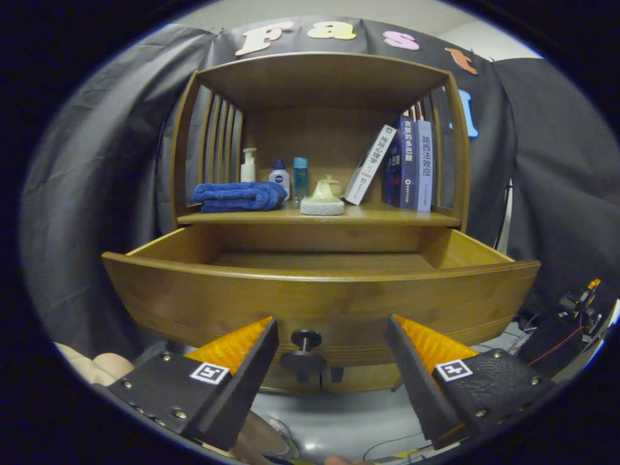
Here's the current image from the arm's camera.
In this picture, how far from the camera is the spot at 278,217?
I'd estimate 33.7 cm.
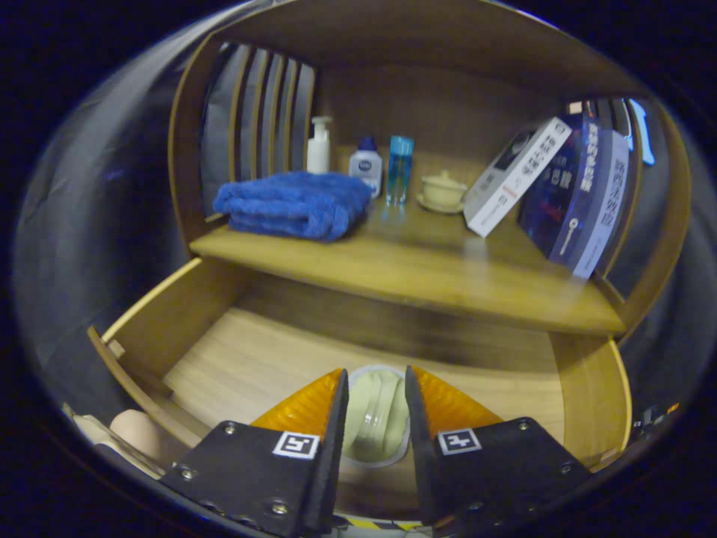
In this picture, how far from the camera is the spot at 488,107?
I'd estimate 32.1 cm.
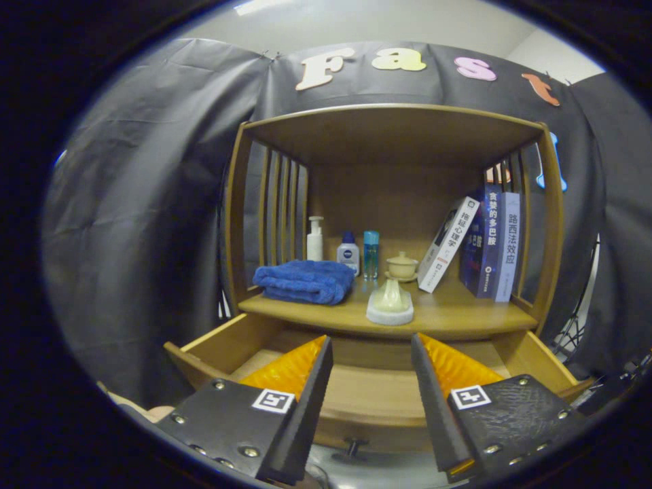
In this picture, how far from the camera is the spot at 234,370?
I'd estimate 32.1 cm.
